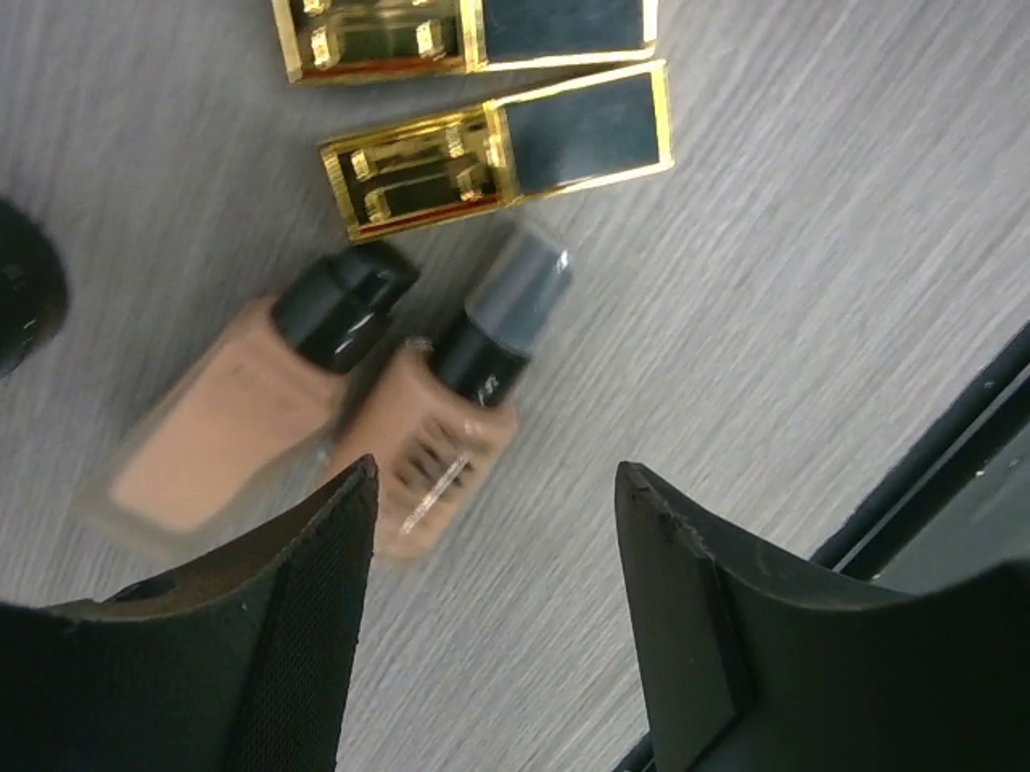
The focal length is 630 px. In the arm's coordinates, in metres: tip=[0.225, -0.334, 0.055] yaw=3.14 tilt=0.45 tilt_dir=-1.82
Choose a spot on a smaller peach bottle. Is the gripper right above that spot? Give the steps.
Smaller peach bottle: pixel (433, 433)
Going straight down, the gripper lands at: (498, 447)
Offset right in the picture ≈ -0.015 m
Offset up in the picture ≈ 0.006 m
Picture right, in the arm's axes = (cos(yaw), sin(yaw)) = (cos(3.14), sin(3.14)) = (-1.000, 0.002)
Picture up, in the arm's axes = (-sin(yaw), cos(yaw)) = (-0.002, -1.000)
Move = offset right × picture right + offset up × picture up = -0.015 × (-1.000, 0.002) + 0.006 × (-0.002, -1.000) = (0.015, -0.006) m
Goal = tip + move = (0.225, -0.334) + (0.015, -0.006) = (0.240, -0.340) m
Length of the move = √(0.015² + (-0.006)²) = 0.016 m
Lined up (within 0.02 m)? 0.016 < 0.02, so yes
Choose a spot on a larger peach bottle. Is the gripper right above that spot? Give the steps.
Larger peach bottle: pixel (226, 435)
Going straight down, the gripper lands at: (498, 447)
Offset right in the picture ≈ -0.063 m
Offset up in the picture ≈ 0.008 m
Picture right, in the arm's axes = (cos(yaw), sin(yaw)) = (cos(3.14), sin(3.14)) = (-1.000, 0.002)
Picture up, in the arm's axes = (-sin(yaw), cos(yaw)) = (-0.002, -1.000)
Move = offset right × picture right + offset up × picture up = -0.063 × (-1.000, 0.002) + 0.008 × (-0.002, -1.000) = (0.063, -0.008) m
Goal = tip + move = (0.225, -0.334) + (0.063, -0.008) = (0.288, -0.342) m
Length of the move = √(0.063² + (-0.008)²) = 0.064 m
Lined up (within 0.02 m)? 0.064 ≥ 0.02, so no
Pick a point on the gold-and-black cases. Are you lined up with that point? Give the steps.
Gold-and-black cases: pixel (491, 163)
Going straight down, the gripper lands at: (498, 447)
Offset right in the picture ≈ 0.001 m
Offset up in the picture ≈ 0.067 m
Picture right, in the arm's axes = (cos(yaw), sin(yaw)) = (cos(3.14), sin(3.14)) = (-1.000, 0.002)
Picture up, in the arm's axes = (-sin(yaw), cos(yaw)) = (-0.002, -1.000)
Move = offset right × picture right + offset up × picture up = 0.001 × (-1.000, 0.002) + 0.067 × (-0.002, -1.000) = (-0.001, -0.067) m
Goal = tip + move = (0.225, -0.334) + (-0.001, -0.067) = (0.224, -0.401) m
Length of the move = √((-0.001)² + (-0.067)²) = 0.067 m
Lined up (within 0.02 m)? 0.067 ≥ 0.02, so no
